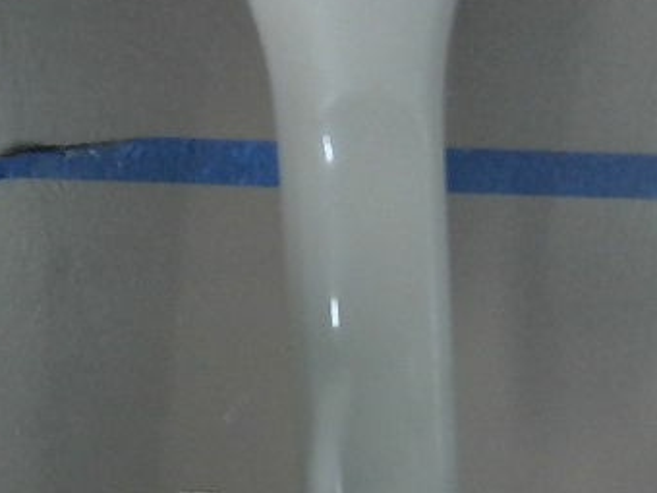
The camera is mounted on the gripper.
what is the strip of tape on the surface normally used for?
tape like that is normally used for marking or masking off areas.
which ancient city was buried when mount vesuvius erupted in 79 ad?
pompeii was buried by that eruption, along with nearby herculaneum.
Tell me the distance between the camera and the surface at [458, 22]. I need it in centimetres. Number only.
17.2
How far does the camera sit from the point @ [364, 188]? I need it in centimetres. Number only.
11.6
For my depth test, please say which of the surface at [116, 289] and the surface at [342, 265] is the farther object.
surface at [116, 289]
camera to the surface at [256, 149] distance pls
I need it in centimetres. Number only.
18.1
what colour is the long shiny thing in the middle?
it's a pale off-white.
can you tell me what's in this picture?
a smooth, shiny, pale object runs down the middle of the view, in front of a greyish surface with a strip of blue tape across it.
